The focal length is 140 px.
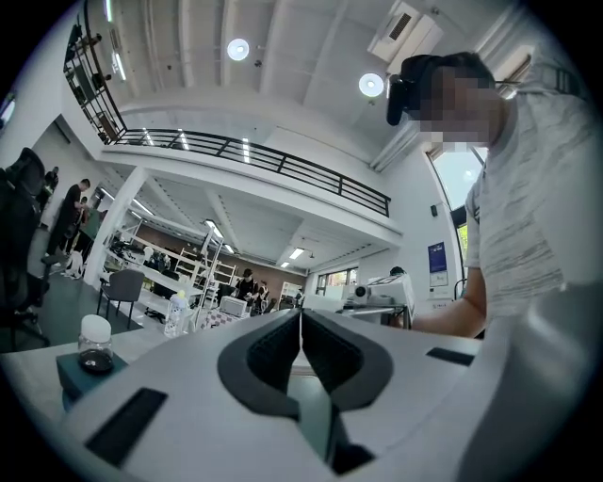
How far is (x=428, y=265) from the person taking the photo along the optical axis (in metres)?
1.87

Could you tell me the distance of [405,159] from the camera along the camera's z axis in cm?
286.4

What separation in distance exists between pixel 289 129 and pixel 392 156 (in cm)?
280.7

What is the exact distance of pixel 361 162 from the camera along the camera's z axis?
3.51m

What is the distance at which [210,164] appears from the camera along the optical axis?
1.97 meters

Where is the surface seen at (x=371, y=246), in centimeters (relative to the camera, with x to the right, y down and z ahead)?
(175.1, 16.6, 329.3)

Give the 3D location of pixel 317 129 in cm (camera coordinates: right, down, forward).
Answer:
(45.3, -305.8, 335.2)

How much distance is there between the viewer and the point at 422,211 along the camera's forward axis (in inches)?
87.01

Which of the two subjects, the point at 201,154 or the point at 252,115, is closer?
the point at 201,154

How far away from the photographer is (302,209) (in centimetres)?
221.6

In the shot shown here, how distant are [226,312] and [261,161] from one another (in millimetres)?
2885

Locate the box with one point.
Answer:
[73, 374]

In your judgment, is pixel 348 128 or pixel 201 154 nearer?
pixel 201 154

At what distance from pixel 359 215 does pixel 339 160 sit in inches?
70.89

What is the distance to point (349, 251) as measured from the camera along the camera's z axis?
4076 mm

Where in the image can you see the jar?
[95,342]

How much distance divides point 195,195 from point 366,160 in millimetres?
4597

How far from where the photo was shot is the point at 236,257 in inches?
231.77
